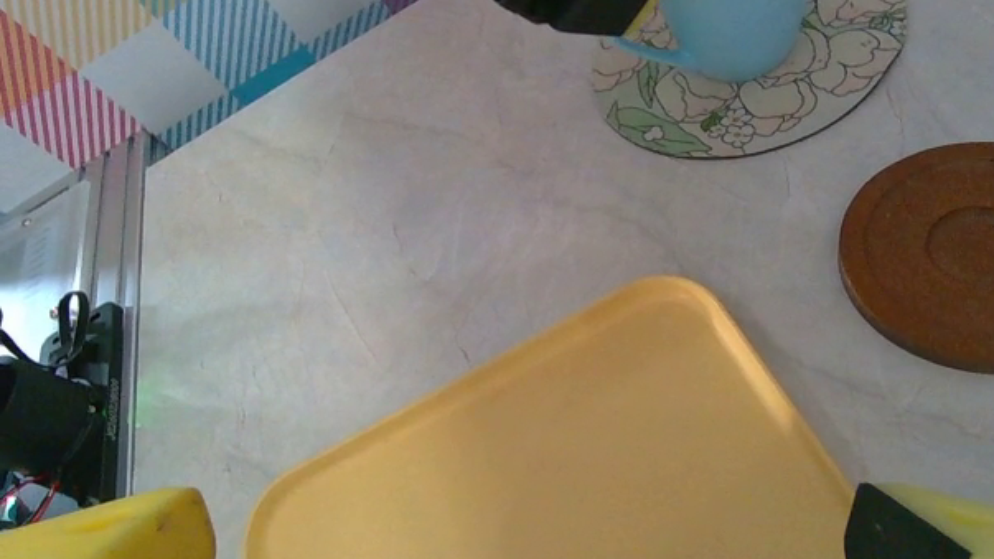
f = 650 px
If the light blue ceramic cup switched sides relative to the gripper, would it end up on the camera's left? Answer: Yes.
From the camera's view, to which side is the light blue ceramic cup displaced from the gripper, left or right? Answer: Right.
